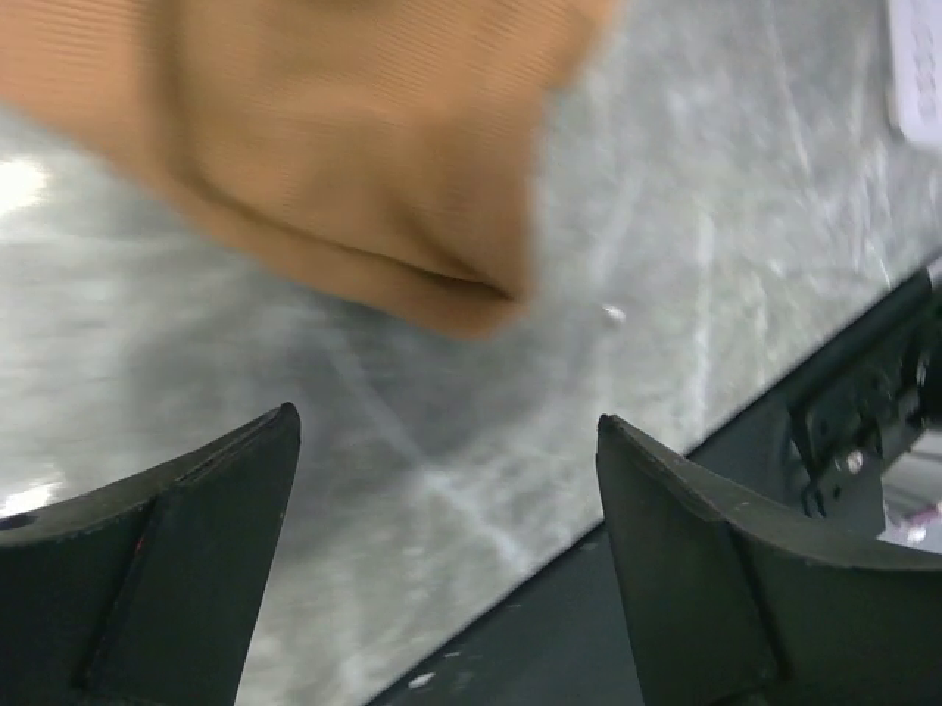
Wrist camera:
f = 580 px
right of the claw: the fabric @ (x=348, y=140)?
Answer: No.
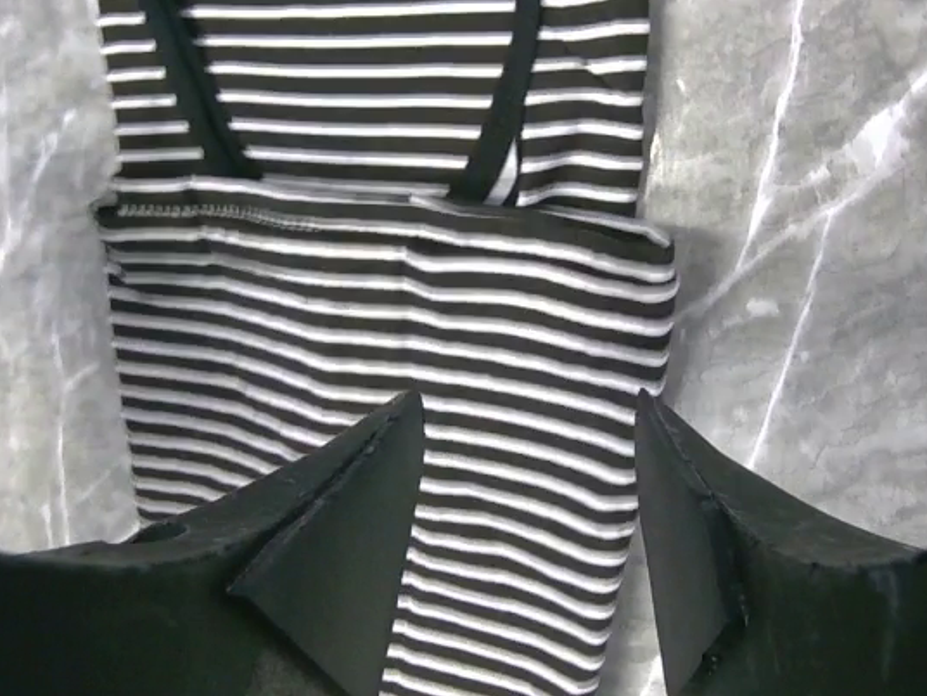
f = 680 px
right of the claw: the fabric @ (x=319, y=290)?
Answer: No.
